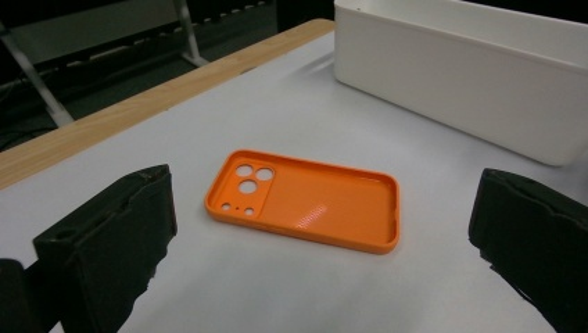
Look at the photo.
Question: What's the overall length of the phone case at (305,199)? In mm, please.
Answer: 155 millimetres.

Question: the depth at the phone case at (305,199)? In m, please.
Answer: 0.255 metres.

